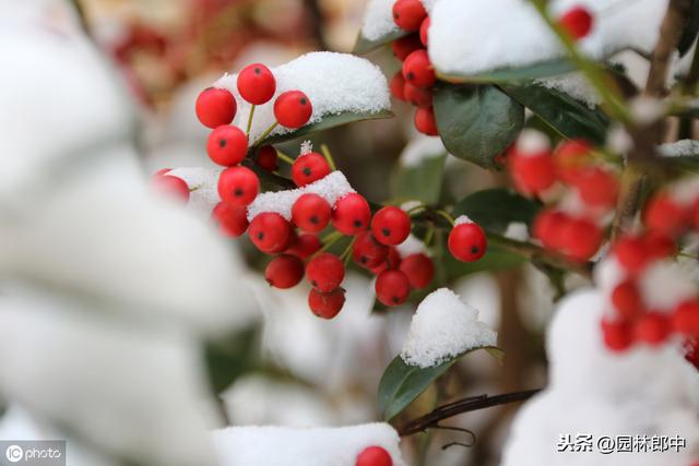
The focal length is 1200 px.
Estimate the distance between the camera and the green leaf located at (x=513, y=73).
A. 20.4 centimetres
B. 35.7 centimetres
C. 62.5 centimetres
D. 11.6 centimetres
A

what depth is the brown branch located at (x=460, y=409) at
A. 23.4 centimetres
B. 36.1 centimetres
A

